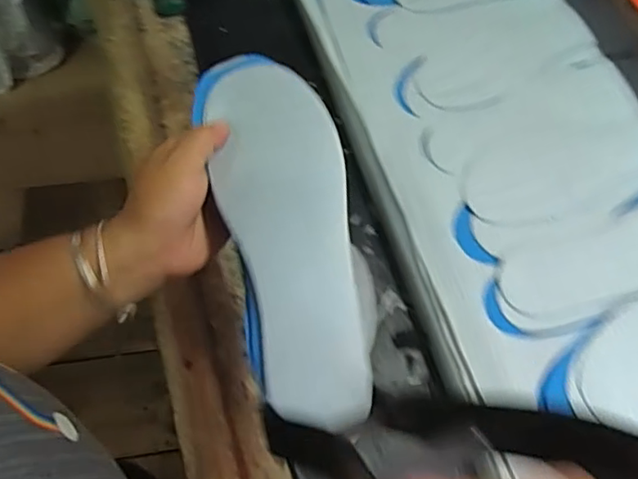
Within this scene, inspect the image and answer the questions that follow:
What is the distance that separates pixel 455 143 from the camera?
58.9 centimetres

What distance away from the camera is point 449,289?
1.755 ft

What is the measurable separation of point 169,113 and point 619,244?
17.89 inches

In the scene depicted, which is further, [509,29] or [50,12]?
[50,12]

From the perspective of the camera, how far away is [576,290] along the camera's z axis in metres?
0.520

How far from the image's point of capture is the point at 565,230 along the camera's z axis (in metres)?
0.543

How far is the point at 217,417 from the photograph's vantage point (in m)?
0.464

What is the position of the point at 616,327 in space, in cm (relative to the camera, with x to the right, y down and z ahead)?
(25.0, 7.4, 50.6)

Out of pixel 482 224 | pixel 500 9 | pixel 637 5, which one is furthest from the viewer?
pixel 500 9

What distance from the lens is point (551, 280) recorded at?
524mm

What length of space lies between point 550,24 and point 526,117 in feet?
0.436

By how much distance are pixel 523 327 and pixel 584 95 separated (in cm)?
26.5

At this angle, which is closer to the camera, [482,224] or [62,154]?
[482,224]

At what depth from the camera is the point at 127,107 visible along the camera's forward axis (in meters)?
0.569

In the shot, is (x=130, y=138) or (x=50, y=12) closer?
(x=130, y=138)

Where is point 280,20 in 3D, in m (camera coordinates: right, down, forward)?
(-0.046, -0.264, 0.717)

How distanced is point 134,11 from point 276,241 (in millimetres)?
432

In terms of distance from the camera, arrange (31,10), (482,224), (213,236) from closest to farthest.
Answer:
(213,236)
(482,224)
(31,10)

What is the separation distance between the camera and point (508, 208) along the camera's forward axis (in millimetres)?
553

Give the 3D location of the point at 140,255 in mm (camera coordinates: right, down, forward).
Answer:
(-118, 10, 388)

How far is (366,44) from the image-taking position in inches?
25.25

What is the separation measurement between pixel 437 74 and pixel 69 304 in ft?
1.424

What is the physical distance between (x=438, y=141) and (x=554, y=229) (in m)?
0.138
